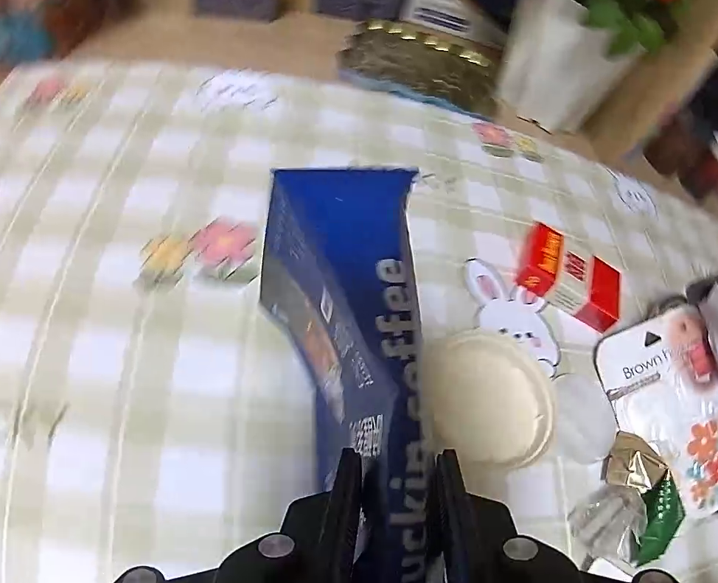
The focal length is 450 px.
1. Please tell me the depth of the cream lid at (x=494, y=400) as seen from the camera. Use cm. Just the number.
27.2
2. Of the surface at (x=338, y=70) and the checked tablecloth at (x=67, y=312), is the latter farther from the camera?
no
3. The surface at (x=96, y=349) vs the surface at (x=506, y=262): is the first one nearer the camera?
yes
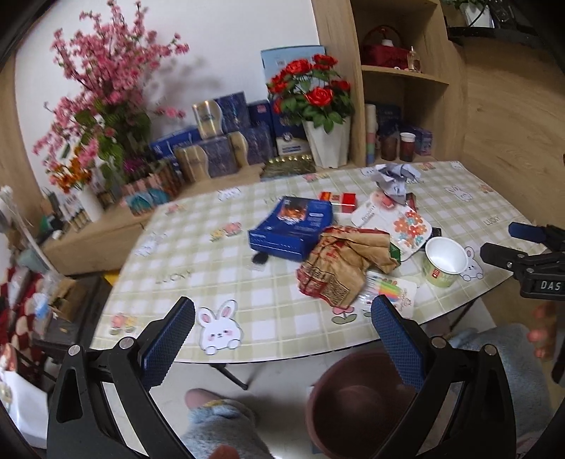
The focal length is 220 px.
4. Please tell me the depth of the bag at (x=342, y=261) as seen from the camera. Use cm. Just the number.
30.1
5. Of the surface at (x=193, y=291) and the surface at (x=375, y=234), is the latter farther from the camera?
no
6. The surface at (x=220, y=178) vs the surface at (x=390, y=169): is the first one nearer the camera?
no
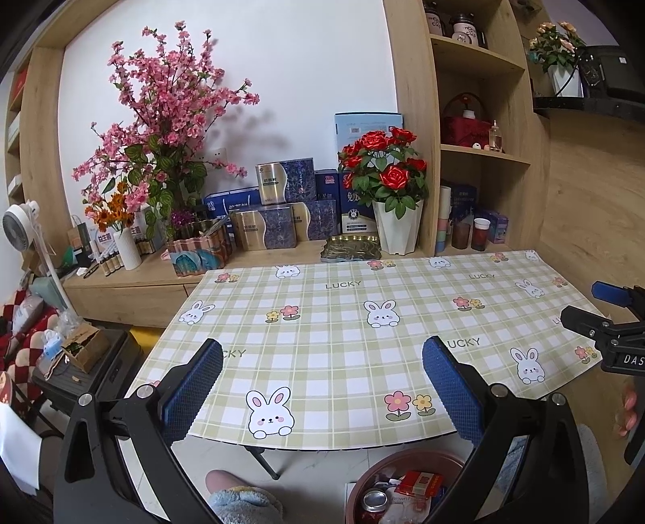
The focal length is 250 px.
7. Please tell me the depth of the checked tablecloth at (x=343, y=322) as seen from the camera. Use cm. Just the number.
51.8
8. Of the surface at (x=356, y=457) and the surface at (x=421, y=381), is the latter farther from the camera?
no
